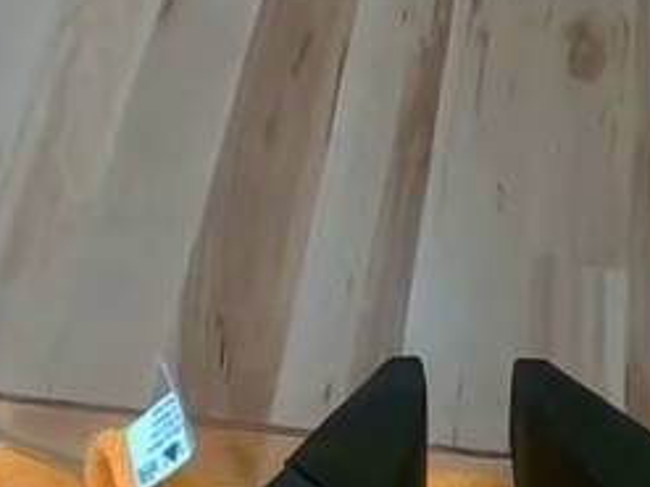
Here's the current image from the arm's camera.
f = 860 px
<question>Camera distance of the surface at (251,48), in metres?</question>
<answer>roughly 0.388 metres</answer>
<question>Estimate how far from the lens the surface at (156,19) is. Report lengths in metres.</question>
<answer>roughly 0.394 metres</answer>
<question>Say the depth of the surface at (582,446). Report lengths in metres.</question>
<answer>roughly 0.076 metres</answer>
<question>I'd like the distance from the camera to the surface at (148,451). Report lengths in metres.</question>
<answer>roughly 0.214 metres</answer>
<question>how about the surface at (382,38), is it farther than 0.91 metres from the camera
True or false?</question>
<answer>false</answer>
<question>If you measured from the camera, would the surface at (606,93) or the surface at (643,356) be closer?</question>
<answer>the surface at (643,356)</answer>
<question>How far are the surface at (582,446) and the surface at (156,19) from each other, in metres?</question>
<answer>roughly 0.353 metres</answer>
